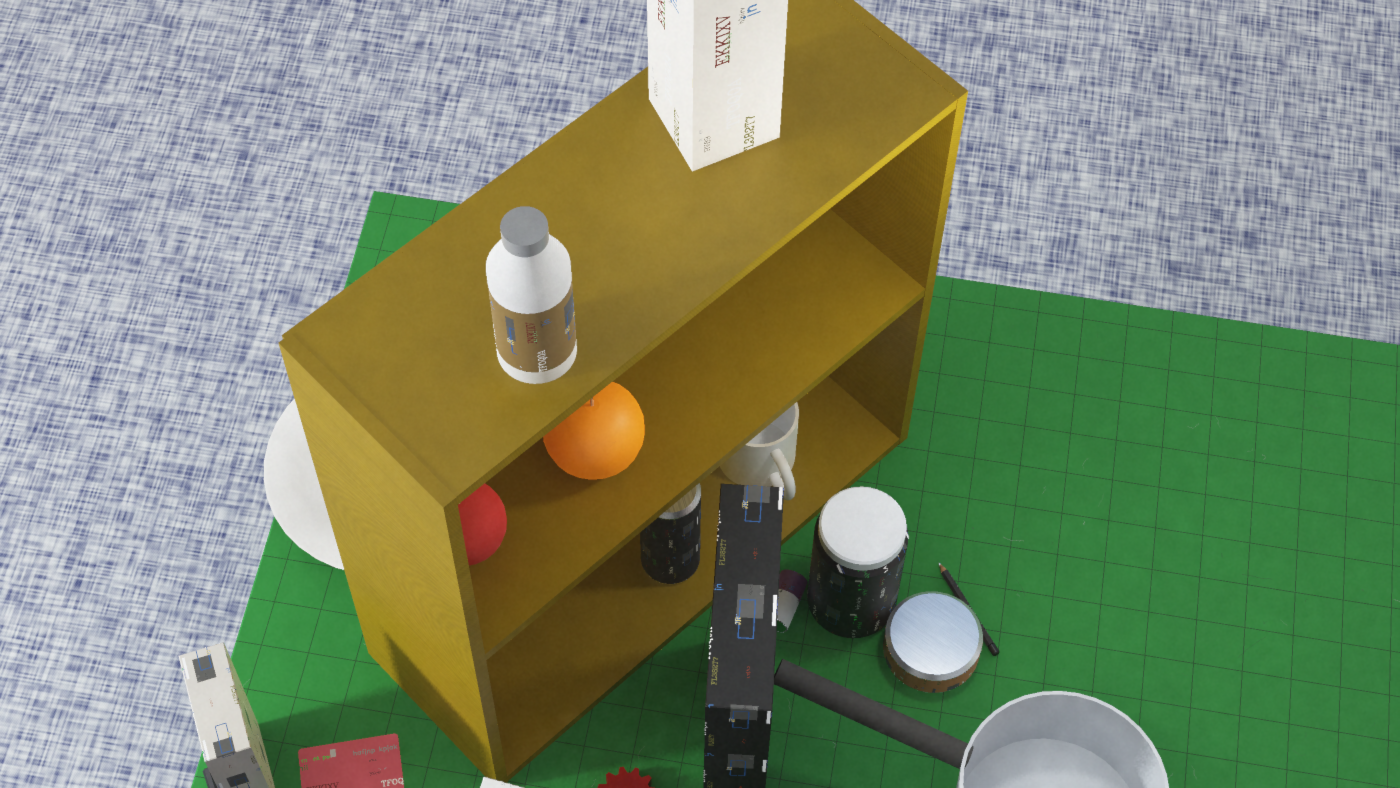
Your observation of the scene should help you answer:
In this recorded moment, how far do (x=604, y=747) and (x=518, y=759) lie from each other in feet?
0.247

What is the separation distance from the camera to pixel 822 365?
1833 millimetres

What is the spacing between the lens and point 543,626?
199.1 centimetres

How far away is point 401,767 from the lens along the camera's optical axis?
1.934 meters

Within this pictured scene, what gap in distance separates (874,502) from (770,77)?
0.466 m

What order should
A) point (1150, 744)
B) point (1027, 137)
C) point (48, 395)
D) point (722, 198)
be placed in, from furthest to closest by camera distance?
point (1027, 137) → point (48, 395) → point (1150, 744) → point (722, 198)

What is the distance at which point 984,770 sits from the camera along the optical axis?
1.933m

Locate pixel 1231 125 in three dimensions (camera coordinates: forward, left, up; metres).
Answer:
(3.059, -0.719, 0.363)

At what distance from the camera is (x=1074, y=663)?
198.9 centimetres

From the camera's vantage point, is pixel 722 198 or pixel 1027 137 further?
pixel 1027 137

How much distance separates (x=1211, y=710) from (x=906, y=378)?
392 millimetres

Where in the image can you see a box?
(225, 720)

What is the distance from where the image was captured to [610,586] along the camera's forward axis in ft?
6.598

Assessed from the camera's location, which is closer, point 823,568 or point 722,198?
point 722,198

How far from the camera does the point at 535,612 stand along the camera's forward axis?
5.641 ft

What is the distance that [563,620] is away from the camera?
199.4cm

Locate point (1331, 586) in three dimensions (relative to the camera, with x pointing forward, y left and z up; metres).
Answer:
(2.029, -0.567, -0.173)

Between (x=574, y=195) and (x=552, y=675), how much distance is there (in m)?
0.529
